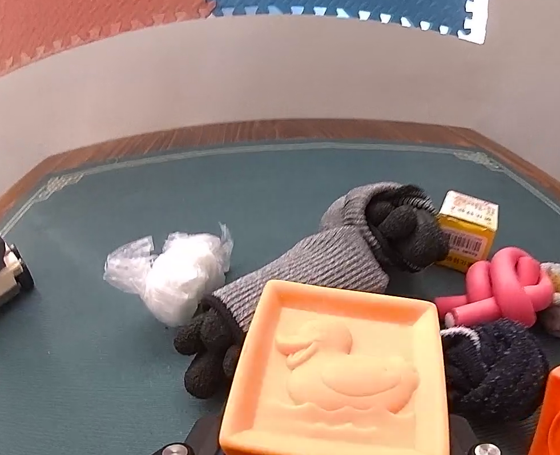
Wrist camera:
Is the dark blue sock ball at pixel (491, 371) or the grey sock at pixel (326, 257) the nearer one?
the dark blue sock ball

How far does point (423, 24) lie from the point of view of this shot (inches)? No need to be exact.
25 in

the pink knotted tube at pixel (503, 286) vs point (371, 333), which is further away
the pink knotted tube at pixel (503, 286)

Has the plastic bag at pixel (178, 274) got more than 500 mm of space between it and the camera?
nope

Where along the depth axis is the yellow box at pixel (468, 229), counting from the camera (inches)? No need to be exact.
9 in

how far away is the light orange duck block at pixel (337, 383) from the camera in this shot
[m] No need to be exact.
0.08 m

